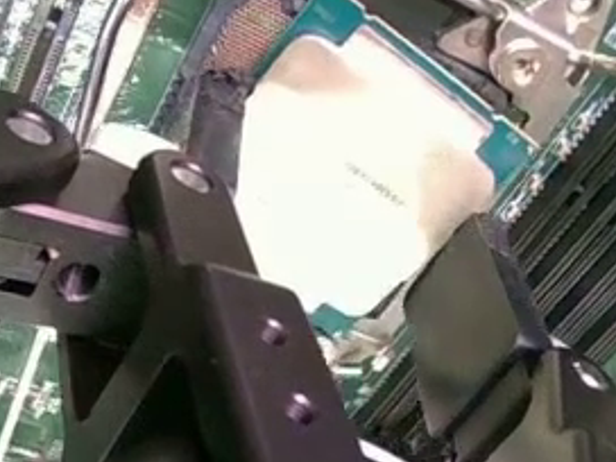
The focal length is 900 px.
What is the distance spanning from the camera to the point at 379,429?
0.660 ft

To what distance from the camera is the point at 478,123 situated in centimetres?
15.3

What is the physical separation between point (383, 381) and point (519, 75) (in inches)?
3.02

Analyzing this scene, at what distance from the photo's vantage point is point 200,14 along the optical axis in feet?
0.471

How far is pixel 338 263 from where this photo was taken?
0.531ft

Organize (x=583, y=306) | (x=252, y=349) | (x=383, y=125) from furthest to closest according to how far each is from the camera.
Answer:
(x=583, y=306), (x=383, y=125), (x=252, y=349)

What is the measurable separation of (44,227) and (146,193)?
0.013 metres

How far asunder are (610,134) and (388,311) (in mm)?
54

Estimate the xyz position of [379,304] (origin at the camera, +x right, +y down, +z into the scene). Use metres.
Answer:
(0.014, 0.015, 0.181)

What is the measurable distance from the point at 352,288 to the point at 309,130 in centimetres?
3.2

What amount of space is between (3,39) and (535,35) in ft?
0.279

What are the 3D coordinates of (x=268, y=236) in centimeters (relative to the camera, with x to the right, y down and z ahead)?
(-0.7, 0.1, 15.8)

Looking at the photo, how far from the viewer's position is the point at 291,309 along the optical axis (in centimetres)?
9.2

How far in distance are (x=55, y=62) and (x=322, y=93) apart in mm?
44

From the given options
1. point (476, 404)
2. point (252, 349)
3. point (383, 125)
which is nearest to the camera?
point (252, 349)

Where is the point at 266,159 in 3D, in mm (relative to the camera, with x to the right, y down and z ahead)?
(-7, -12, 152)

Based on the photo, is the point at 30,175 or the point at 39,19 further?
the point at 39,19

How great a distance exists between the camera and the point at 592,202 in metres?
0.169

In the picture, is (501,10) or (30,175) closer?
(30,175)

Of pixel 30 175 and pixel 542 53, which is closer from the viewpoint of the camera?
pixel 30 175

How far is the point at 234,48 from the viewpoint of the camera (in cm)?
14.7

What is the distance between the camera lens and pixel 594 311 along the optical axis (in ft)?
0.601

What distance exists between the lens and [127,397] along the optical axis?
0.320 ft
